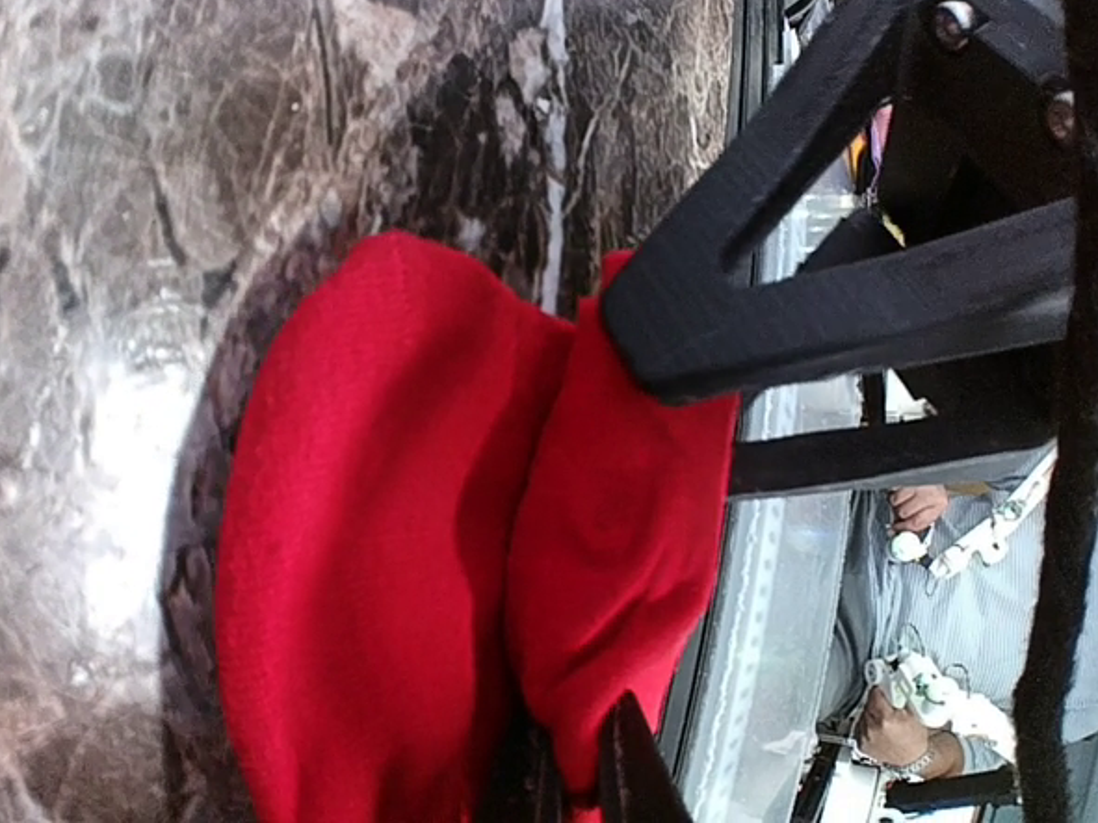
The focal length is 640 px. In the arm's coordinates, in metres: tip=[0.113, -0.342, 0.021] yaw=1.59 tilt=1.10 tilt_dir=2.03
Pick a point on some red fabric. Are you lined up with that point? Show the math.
Red fabric: at (470, 521)
Where the gripper would land if lowered vertically: (520, 696)
Gap right in the image ≈ -0.017 m
Gap up in the image ≈ 0.035 m
Image right, in the arm's axes = (cos(yaw), sin(yaw)) = (cos(1.59), sin(1.59)) = (-0.019, 1.000)
Image up, in the arm's axes = (-sin(yaw), cos(yaw)) = (-1.000, -0.019)
Move = gap right × image right + gap up × image up = -0.017 × (-0.019, 1.000) + 0.035 × (-1.000, -0.019) = (-0.035, -0.018) m
New position = tip + move = (0.113, -0.342) + (-0.035, -0.018) = (0.078, -0.360) m
Distance to move = √((-0.035)² + (-0.018)²) = 0.039 m
Lined up (within 0.02 m)? 0.039 ≥ 0.02, so no
